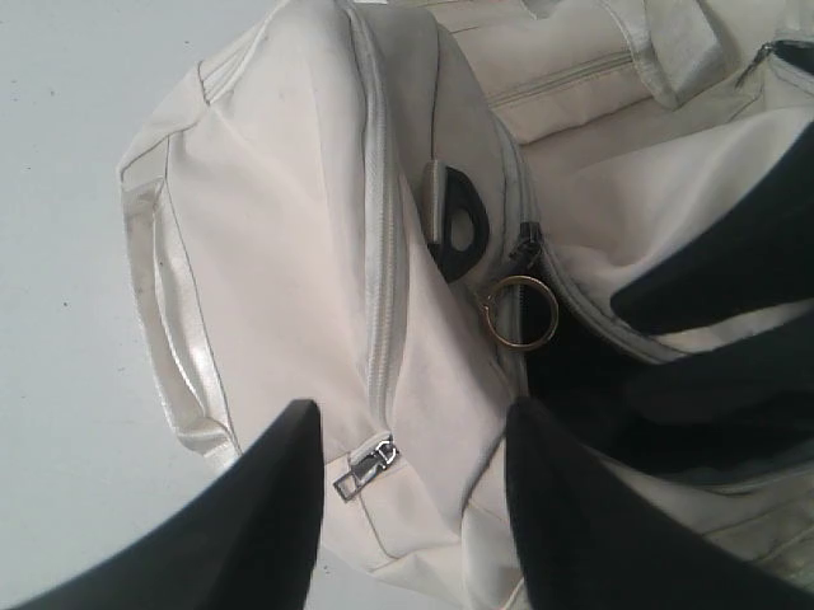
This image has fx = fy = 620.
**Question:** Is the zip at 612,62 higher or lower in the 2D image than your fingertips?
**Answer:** Higher.

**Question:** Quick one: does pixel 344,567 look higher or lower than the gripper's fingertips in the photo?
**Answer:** Lower.

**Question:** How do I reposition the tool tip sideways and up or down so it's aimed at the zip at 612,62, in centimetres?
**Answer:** 14.3 right, 5.7 up

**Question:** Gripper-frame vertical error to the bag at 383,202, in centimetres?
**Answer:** 2.3 up

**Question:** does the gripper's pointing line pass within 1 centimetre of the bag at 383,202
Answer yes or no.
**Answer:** No.

